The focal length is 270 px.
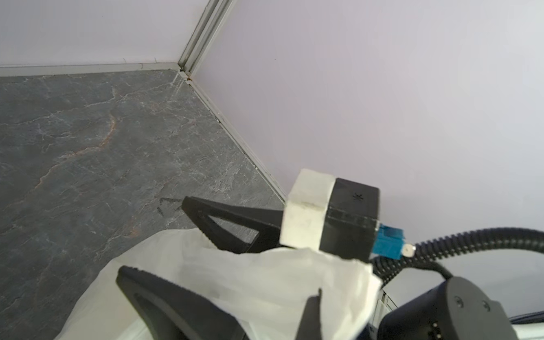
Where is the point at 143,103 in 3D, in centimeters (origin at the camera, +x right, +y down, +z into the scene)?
(-26.2, -13.2, 62.4)

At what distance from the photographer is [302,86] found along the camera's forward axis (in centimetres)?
65.9

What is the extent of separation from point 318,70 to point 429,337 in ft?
1.888

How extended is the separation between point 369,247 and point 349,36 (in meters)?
0.552

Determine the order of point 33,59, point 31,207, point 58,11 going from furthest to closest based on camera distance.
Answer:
point 33,59, point 58,11, point 31,207

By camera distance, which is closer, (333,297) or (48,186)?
(333,297)

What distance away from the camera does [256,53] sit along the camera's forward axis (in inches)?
27.31

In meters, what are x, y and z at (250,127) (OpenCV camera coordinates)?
(-0.052, -0.110, 0.772)

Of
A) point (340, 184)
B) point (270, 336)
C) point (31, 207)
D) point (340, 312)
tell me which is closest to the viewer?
point (340, 312)

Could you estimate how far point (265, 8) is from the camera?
645 mm

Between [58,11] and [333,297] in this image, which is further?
[58,11]

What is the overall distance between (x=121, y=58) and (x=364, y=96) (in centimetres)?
54.3

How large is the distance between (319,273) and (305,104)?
0.595 m

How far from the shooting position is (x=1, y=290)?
0.366 meters

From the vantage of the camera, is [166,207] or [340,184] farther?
[166,207]

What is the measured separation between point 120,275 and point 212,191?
45.6 centimetres

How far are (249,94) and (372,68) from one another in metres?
0.326

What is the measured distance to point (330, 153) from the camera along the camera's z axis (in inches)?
26.67

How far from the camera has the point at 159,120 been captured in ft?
2.043

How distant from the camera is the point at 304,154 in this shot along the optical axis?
715mm

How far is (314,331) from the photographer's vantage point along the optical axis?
76mm

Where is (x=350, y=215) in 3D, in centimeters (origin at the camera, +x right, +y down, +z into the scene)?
(3.7, 1.9, 12.4)

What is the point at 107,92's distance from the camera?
0.591 m
